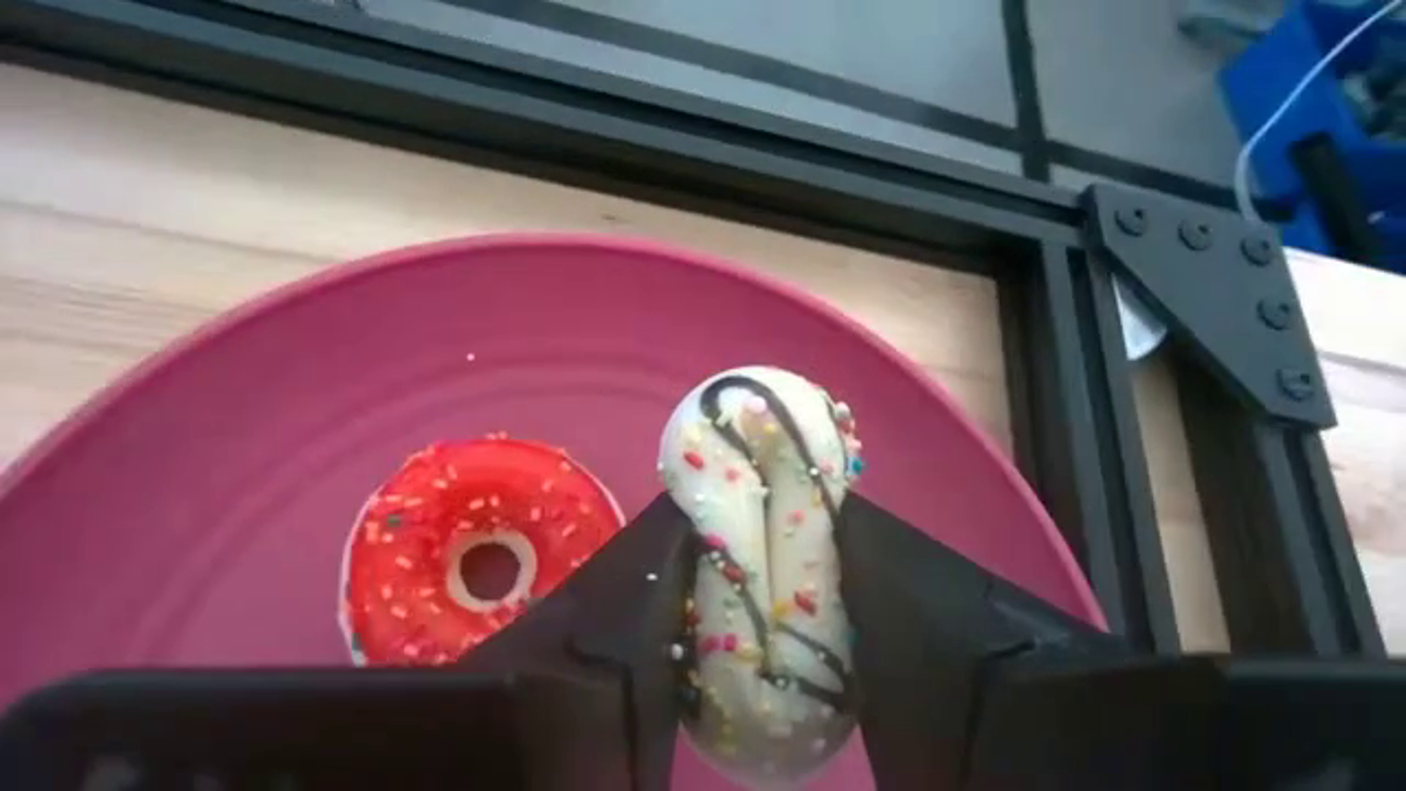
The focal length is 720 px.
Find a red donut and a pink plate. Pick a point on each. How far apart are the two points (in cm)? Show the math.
Red donut: pixel (495, 491), depth ≈ 12.3 cm
Pink plate: pixel (530, 337), depth ≈ 13.7 cm
Difference in the image plane ≈ 2.8 cm
Depth difference = 13.7 − 12.3 = 1.4 cm
Total distance = √(difference in the image plane² + depth difference²) = √(2.8² + 1.4²) = 3.1 cm
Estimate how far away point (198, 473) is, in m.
0.117
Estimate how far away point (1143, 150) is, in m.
1.536
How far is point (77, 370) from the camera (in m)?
0.137
